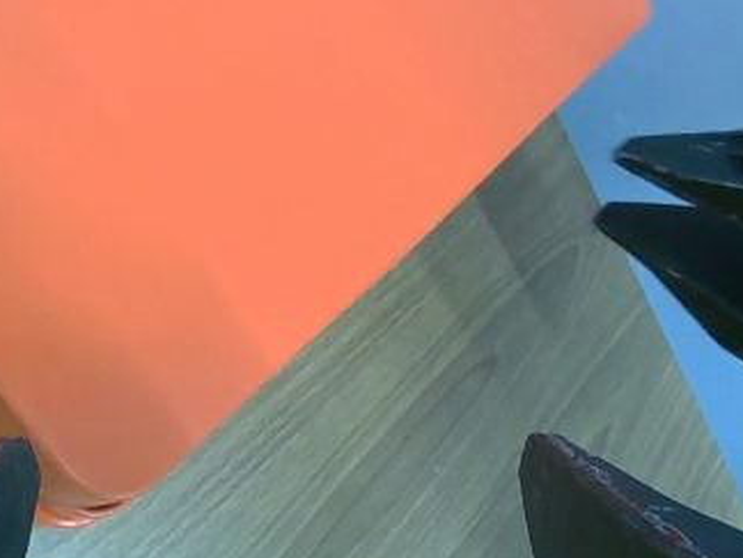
1. How far off are the gripper fingertips from the orange box near (72,93)? Answer in cm. Answer in JSON.
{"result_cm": 9.3}
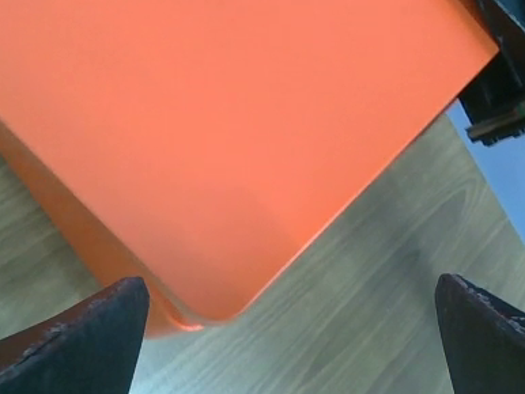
2. How far off are the gripper fingertips from the orange box near (196,72)? Answer in cm. Answer in JSON.
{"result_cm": 11.0}
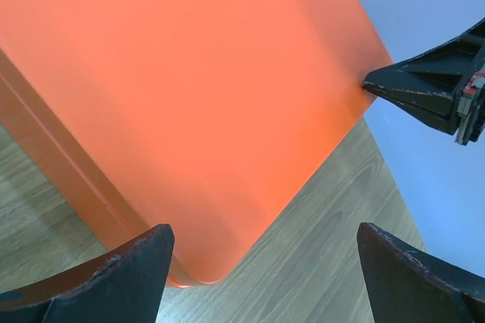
3. How far off are the gripper fingertips from the orange box near (182,101)? Answer in cm. Answer in JSON.
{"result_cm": 8.4}
